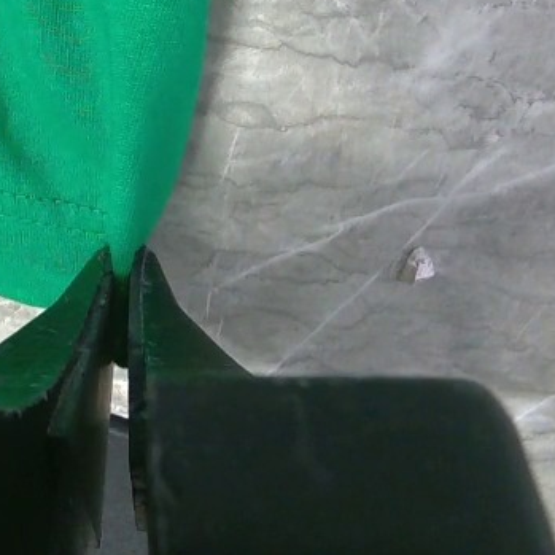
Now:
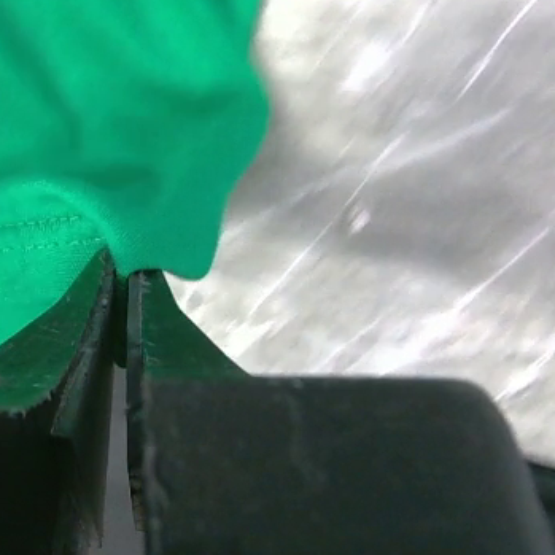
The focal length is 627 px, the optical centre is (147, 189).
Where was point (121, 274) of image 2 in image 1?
on the gripper
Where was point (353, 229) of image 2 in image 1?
[415, 280]
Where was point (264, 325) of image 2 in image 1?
hidden
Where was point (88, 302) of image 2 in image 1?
on the gripper
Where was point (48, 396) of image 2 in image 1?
on the gripper
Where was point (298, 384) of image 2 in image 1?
on the gripper
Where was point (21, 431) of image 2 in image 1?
on the gripper
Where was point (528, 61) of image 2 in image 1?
out of view
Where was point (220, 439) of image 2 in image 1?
on the gripper
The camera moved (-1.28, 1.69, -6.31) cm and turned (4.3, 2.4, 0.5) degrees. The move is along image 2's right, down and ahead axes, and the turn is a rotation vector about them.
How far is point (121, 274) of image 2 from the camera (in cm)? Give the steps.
Same point in image 1: it moves with the camera, so can't triangulate
Depth by eye ≈ 12.8 cm
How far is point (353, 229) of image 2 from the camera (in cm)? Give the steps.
Same point in image 1: (415, 280)
Lens distortion: small
With the camera's turn undone = (415, 280) rotated by (-4.3, -2.4, -0.5) degrees = (389, 324)
Disparity in y = 324 − 229 = 95 px
Pixels from centre = 324 − 189 = 135 px
Depth = (focal length × move down − pixels from centre × move ahead) / disparity = (627 × 1.69 − 135 × (-6.31)) / 95 = (1059.63 − (-851.85)) / 95 = 1911.48 / 95 = 20.1 cm
